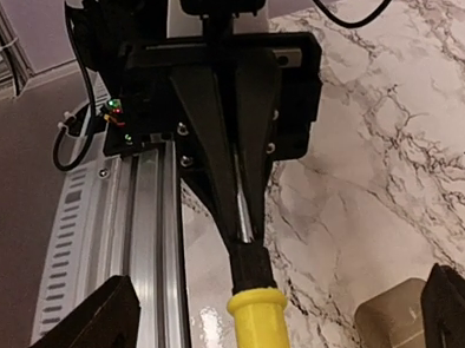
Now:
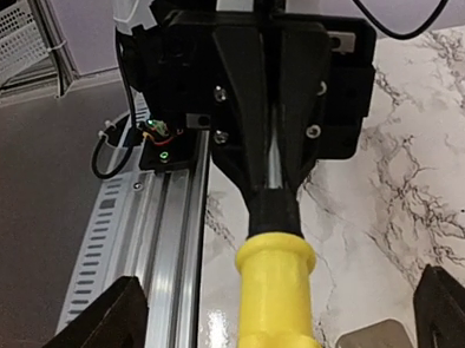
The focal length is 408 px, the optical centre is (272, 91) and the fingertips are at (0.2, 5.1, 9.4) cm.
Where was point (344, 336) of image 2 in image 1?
[362, 306]
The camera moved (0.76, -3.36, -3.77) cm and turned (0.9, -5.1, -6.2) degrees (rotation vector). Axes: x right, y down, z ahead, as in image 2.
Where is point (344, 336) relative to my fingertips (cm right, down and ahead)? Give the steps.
Same point in image 1: (362, 306)
Lens distortion: too large to triangulate
Estimated depth ≈ 23.7 cm
Right of the camera ≈ 4.8 cm
Down from the camera ≈ 16.4 cm
Offset = (right, down, depth) - fingertips = (4.8, 16.4, 23.7) - (0.2, 5.1, 9.4) = (4.6, 11.3, 14.3) cm
If I closed now, would that point be between the fingertips? no
